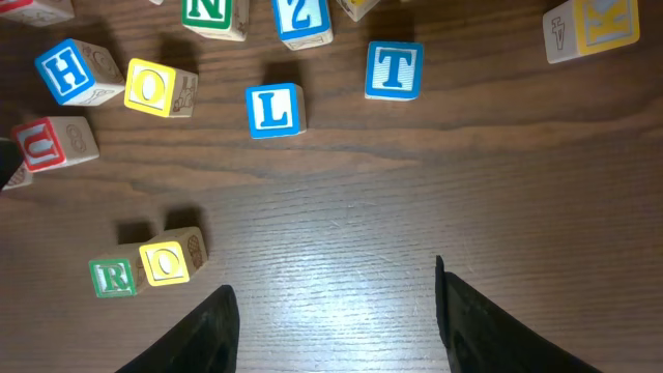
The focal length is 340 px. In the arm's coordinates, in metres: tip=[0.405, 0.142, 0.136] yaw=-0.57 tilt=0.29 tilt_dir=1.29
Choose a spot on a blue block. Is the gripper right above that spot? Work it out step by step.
Blue block: at (63, 68)
Going straight down, the gripper lands at: (346, 204)
Offset right in the image ≈ -0.173 m
Offset up in the image ≈ 0.087 m
Image right, in the arm's axes = (cos(yaw), sin(yaw)) = (cos(-0.57), sin(-0.57)) = (0.842, -0.540)
Image up, in the arm's axes = (-sin(yaw), cos(yaw)) = (0.540, 0.842)
Move = offset right × image right + offset up × image up = -0.173 × (0.842, -0.540) + 0.087 × (0.540, 0.842) = (-0.099, 0.167) m
New position = tip + move = (0.405, 0.142) + (-0.099, 0.167) = (0.306, 0.309) m
Distance to move = √((-0.099)² + 0.167²) = 0.194 m
Lined up (within 0.02 m)? 0.194 ≥ 0.02, so no
